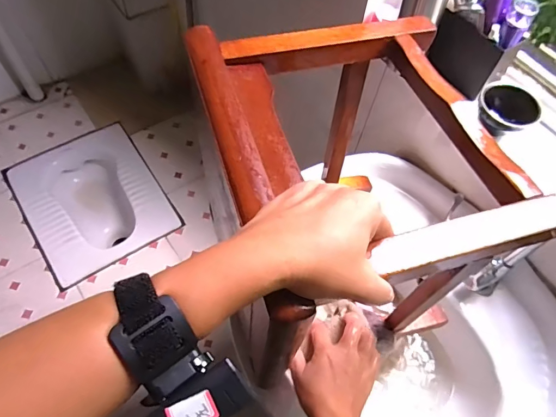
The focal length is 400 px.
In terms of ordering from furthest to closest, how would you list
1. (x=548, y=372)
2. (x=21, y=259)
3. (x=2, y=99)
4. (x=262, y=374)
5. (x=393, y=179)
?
(x=2, y=99) > (x=21, y=259) > (x=393, y=179) > (x=548, y=372) > (x=262, y=374)

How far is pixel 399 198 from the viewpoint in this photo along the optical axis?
0.725 meters

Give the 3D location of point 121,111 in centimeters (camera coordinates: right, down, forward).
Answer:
(-59.3, -36.5, 153.2)

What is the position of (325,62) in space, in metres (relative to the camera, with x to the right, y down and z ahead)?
(0.055, -0.167, 0.468)

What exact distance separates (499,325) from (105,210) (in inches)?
50.87

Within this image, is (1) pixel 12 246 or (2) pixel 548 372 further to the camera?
(1) pixel 12 246

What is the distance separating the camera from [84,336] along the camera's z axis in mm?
195

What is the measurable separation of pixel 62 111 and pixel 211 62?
1.378 m

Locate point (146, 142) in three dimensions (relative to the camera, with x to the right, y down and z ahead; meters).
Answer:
(-0.491, -0.244, 1.504)

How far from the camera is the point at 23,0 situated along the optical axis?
137.8 centimetres

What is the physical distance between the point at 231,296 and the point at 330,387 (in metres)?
0.286

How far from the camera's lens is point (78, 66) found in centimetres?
164.9

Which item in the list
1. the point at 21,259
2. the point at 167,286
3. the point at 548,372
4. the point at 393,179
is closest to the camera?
the point at 167,286

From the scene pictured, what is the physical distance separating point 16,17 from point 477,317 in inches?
65.20

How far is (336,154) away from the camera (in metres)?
0.618

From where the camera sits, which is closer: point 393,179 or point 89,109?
point 393,179

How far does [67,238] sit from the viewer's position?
126.3cm

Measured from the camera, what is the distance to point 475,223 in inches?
13.25

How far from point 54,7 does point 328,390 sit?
162.7cm

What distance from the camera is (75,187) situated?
4.615ft

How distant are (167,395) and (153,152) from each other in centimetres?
137.0

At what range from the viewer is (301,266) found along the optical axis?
0.777ft

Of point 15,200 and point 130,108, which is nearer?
point 15,200
